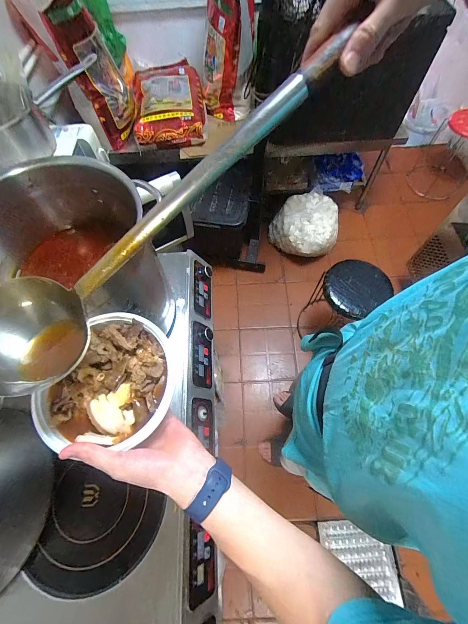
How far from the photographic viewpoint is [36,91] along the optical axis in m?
1.21

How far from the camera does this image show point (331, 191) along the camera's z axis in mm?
1837

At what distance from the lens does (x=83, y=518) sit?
521mm

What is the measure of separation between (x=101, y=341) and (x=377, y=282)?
1.14 metres

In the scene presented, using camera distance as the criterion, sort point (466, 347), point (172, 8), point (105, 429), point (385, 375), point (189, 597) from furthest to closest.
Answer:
point (172, 8) → point (189, 597) → point (105, 429) → point (385, 375) → point (466, 347)

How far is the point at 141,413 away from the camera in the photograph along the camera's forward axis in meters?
0.32

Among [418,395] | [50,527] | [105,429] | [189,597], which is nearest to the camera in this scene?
[418,395]

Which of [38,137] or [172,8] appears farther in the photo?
[172,8]

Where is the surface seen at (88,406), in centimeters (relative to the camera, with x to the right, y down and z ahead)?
(-16.8, 10.9, 32.0)

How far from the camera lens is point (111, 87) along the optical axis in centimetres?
117.8

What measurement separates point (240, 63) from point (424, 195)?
5.345 feet

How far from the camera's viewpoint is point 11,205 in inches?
18.63

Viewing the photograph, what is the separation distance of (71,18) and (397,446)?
4.795 ft

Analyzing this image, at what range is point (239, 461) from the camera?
1.26 m

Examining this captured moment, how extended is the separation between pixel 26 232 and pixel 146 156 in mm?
1090

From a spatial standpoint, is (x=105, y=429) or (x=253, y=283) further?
(x=253, y=283)

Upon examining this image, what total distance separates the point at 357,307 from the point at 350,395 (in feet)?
2.92

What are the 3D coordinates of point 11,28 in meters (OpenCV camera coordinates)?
(-0.827, -1.053, 1.030)

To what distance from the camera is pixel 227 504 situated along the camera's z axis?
11.42 inches

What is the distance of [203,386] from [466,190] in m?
2.46

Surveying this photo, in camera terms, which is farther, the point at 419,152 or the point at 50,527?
the point at 419,152

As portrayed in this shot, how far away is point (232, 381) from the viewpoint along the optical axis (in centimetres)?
144.0

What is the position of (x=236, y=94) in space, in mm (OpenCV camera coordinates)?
(13, -1064, 1358)
